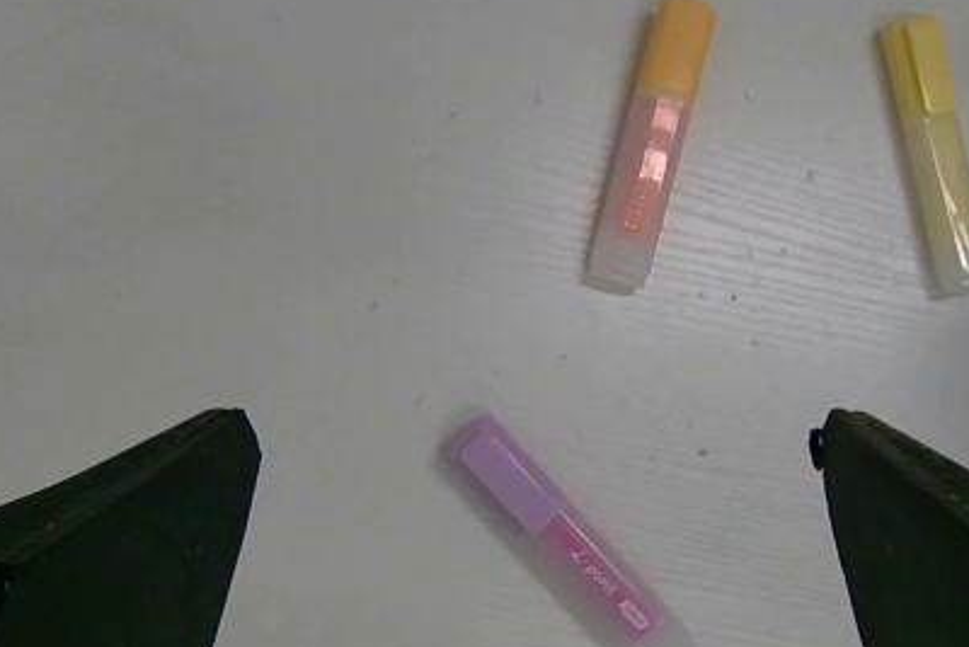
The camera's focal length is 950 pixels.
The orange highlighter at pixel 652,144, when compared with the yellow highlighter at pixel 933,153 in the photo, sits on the left.
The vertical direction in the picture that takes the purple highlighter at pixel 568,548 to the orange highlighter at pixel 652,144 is up.
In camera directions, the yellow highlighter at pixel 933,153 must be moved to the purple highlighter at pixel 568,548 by 15.0 centimeters left, 15.1 centimeters down and 4.6 centimeters back.
